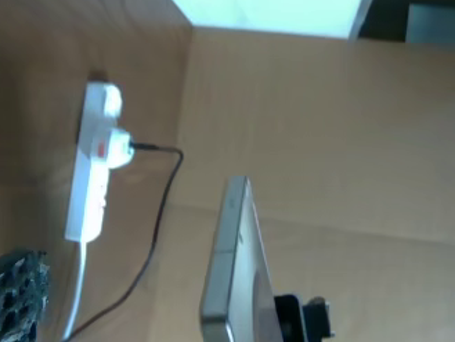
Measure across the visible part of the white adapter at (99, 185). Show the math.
Real span: about 20.9 cm
Endpoints: (92, 240), (114, 85)
Span in the image = sqrt((114 - 92)^2 + (240 - 85)^2) = 157 px
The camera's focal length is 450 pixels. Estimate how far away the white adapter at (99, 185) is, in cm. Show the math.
Depth = focal length * real span / span in the image = 450 * 20.9 / 157 = 59.9 cm
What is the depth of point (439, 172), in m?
0.921
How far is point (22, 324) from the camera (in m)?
0.089
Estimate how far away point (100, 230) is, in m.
0.681
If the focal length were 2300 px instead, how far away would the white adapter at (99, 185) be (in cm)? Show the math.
Depth = focal length * real span / span in the image = 2300 * 20.9 / 157 = 306.2 cm
